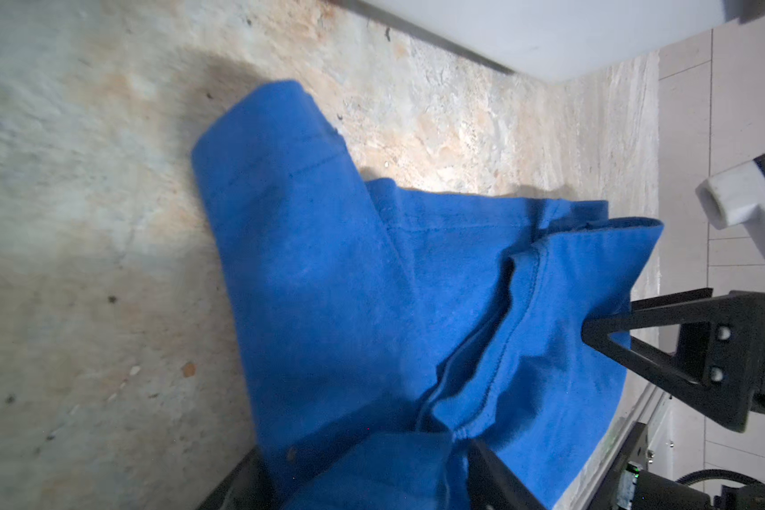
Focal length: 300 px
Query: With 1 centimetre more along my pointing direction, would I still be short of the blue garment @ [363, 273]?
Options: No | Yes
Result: Yes
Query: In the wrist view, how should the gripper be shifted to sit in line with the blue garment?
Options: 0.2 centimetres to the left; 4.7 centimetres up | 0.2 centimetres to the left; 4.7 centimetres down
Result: 0.2 centimetres to the left; 4.7 centimetres up
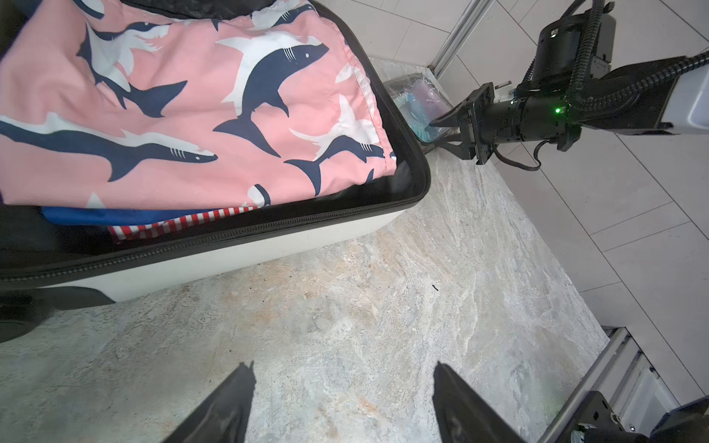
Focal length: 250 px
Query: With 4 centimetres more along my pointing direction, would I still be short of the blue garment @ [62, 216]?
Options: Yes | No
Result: Yes
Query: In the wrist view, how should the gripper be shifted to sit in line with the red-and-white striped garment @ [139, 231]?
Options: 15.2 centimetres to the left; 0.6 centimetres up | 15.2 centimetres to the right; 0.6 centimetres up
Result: 15.2 centimetres to the left; 0.6 centimetres up
